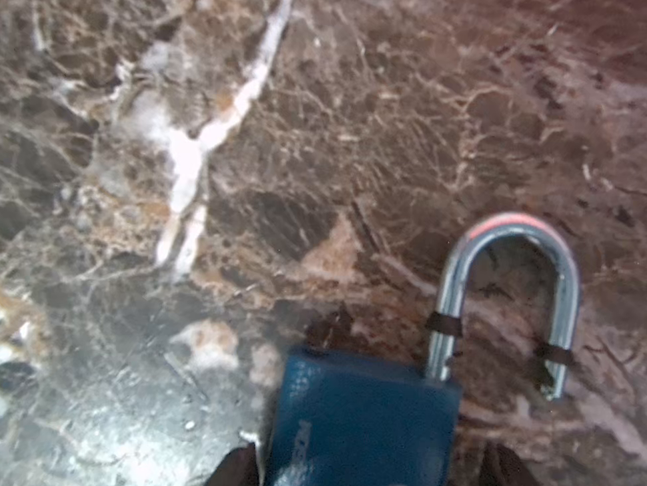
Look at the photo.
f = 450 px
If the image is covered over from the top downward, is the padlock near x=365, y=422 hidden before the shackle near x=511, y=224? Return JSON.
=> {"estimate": "no"}
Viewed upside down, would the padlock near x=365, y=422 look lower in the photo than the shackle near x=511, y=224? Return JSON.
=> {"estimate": "no"}
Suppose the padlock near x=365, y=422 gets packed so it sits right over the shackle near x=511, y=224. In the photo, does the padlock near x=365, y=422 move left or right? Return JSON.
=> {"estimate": "right"}
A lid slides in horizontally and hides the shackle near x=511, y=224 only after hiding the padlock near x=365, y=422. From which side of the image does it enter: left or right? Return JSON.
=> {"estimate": "left"}
